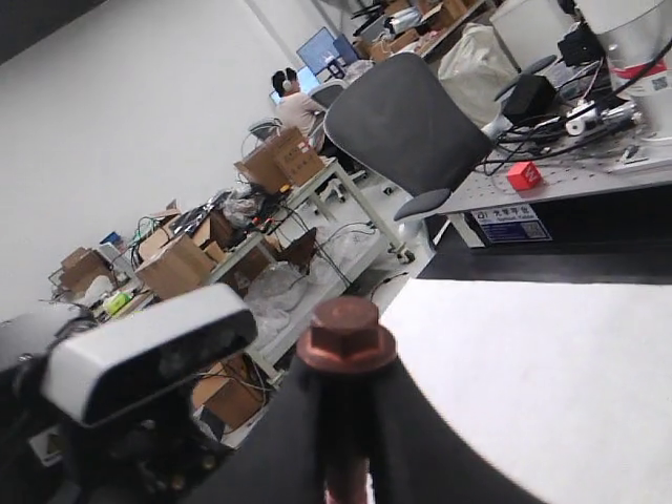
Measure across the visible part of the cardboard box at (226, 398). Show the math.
True size ≈ 19.9 cm
Edges: (215, 414), (239, 381)
Apparent size = √((239 - 215)² + (414 - 381)²) = 41 px
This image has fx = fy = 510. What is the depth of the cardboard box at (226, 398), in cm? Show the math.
Depth = focal length · true size / apparent size = 510 · 19.9 / 41 = 247.5 cm
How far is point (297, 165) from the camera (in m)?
2.245
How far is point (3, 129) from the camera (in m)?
3.046
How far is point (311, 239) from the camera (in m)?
2.565
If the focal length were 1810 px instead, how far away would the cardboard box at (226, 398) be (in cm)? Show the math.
Depth = focal length · true size / apparent size = 1810 · 19.9 / 41 = 878.5 cm
